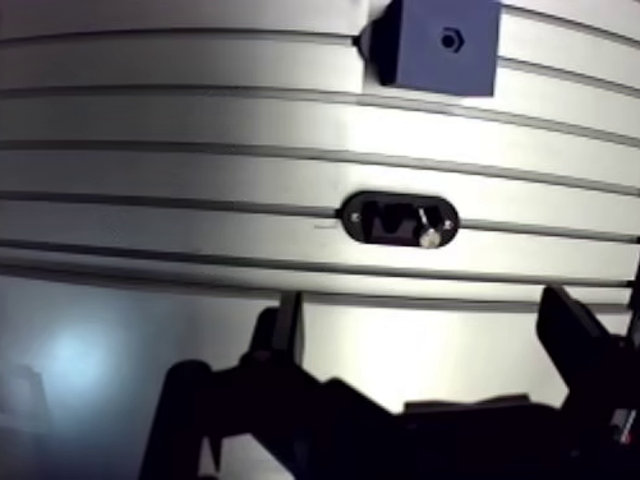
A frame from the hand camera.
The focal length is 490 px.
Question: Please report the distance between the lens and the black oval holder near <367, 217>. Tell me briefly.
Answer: Its depth is about 41.3 centimeters.

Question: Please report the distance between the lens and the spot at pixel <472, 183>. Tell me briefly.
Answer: Its depth is about 42.0 centimeters.

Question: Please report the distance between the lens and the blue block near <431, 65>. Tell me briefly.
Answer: Its depth is about 32.6 centimeters.

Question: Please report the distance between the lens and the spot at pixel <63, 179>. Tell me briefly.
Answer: Its depth is about 41.2 centimeters.

